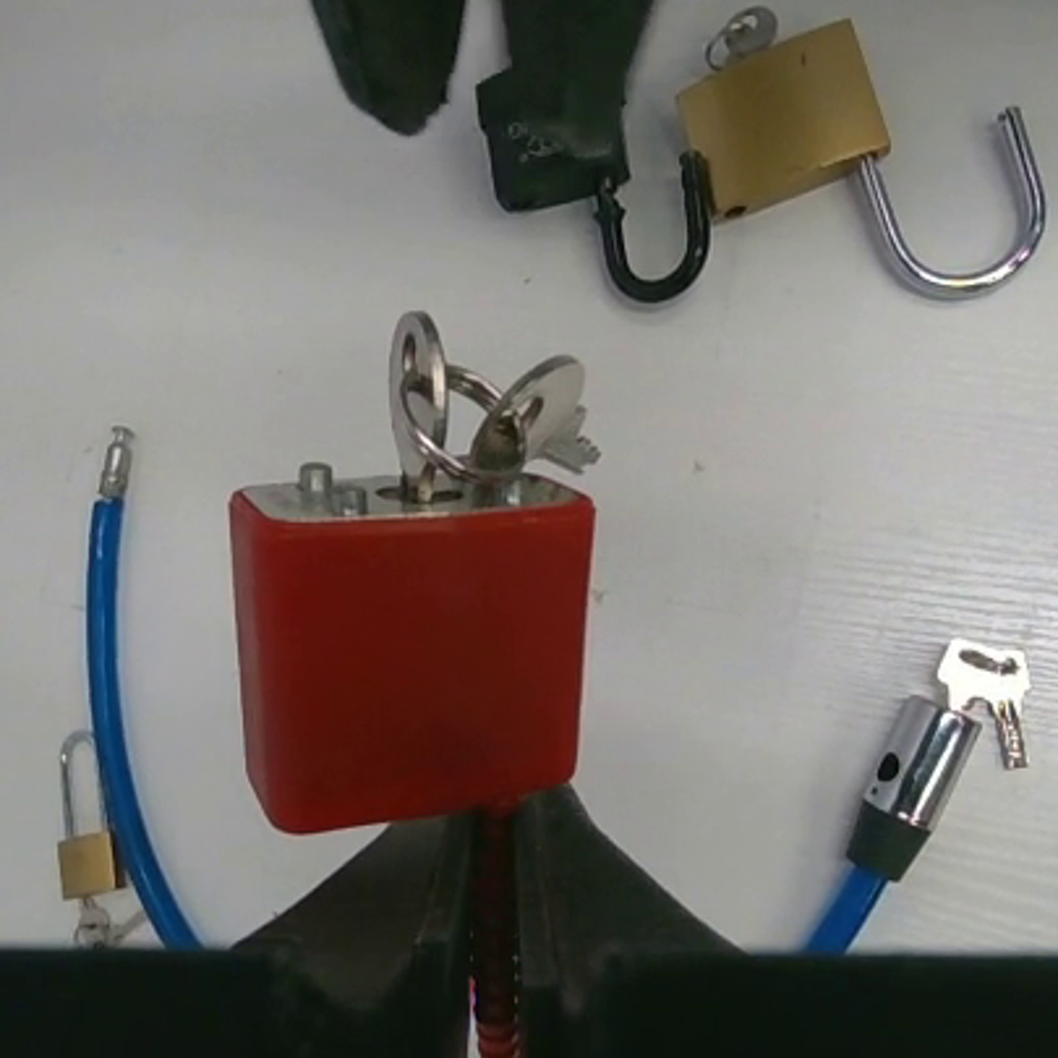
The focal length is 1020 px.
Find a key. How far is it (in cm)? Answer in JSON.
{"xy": [973, 670], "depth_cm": 34.7}
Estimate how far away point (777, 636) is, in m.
0.370
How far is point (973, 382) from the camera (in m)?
0.357
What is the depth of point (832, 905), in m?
0.356
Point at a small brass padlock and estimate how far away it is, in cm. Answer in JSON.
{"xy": [90, 871], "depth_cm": 44.0}
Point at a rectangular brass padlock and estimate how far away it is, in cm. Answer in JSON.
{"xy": [787, 118], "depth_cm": 36.7}
